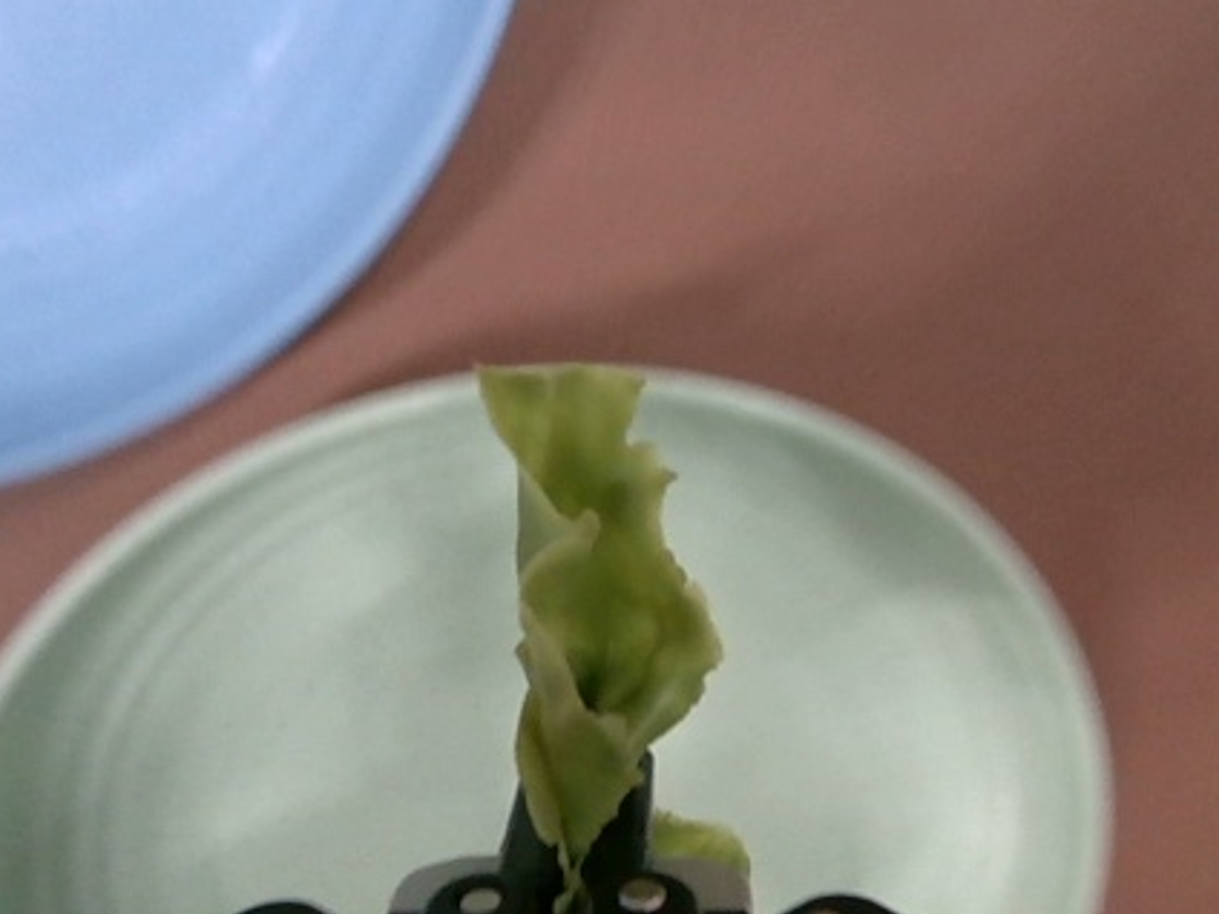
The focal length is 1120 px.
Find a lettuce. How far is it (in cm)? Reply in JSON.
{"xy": [593, 616], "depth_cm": 14.1}
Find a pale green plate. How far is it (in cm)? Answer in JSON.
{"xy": [944, 651], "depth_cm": 20.4}
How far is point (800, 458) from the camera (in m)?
0.189
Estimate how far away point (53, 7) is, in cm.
15.2
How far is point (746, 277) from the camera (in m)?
0.189
